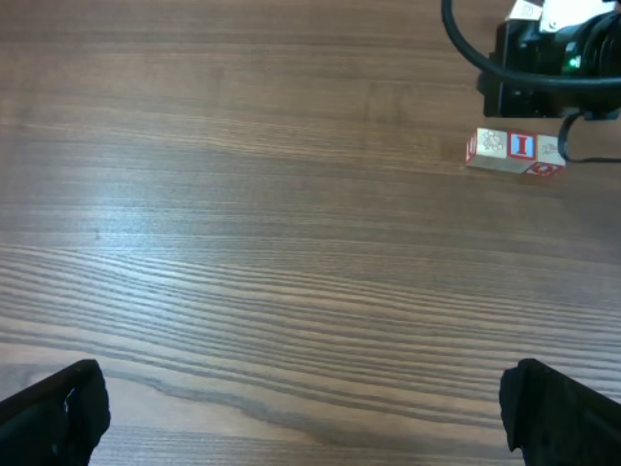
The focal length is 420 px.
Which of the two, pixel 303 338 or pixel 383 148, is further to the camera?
pixel 383 148

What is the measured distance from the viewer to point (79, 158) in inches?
17.04

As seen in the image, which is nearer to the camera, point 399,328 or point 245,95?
point 399,328

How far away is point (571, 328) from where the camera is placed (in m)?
0.396

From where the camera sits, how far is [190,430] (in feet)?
1.201

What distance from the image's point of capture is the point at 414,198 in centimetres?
42.8

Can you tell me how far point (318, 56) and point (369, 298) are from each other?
27.5 cm

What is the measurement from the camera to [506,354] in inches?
15.30

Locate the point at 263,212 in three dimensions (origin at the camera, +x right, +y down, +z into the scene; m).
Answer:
(-0.047, -0.020, 0.420)

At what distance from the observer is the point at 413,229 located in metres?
0.419

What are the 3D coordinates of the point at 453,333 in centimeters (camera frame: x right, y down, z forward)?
(13.4, 9.4, 39.3)

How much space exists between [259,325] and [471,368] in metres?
0.200

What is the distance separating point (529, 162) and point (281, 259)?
26.4cm

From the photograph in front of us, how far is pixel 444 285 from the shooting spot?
40.5 centimetres

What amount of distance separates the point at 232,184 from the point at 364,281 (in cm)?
16.4

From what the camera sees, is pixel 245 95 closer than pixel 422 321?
No

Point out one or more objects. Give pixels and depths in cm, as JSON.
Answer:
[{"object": "tabletop", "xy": [220, 259], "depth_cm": 40.7}]

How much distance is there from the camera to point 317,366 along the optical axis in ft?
1.254
